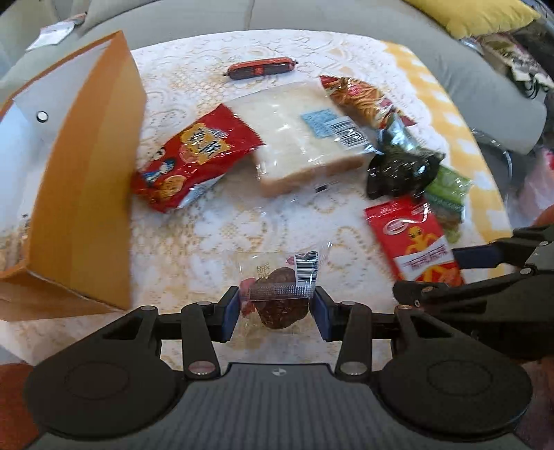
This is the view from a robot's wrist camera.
Estimate the distance from the camera to the bench near (196, 18). Use a full sentence.
Answer:
The bench near (196, 18) has a depth from the camera of 446 millimeters.
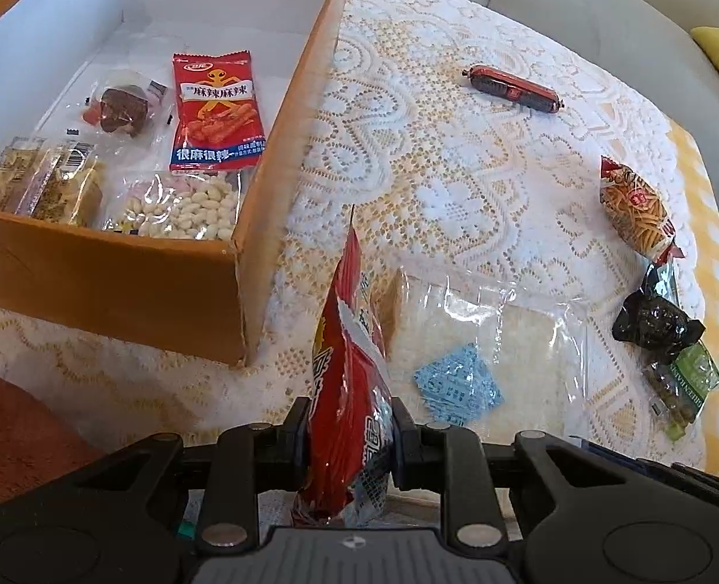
Estimate the distance from the camera to the red snack bag near (345, 371). Use a full sentence.
Answer:
The red snack bag near (345, 371) has a depth from the camera of 102 millimeters.
